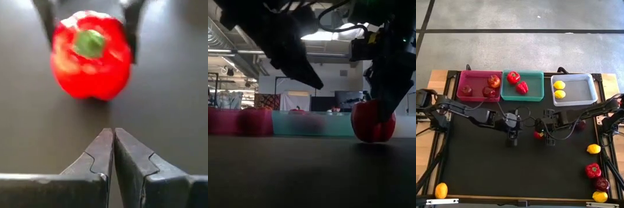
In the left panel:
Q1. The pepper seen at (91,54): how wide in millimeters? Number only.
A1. 75

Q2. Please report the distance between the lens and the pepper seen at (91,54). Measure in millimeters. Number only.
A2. 165

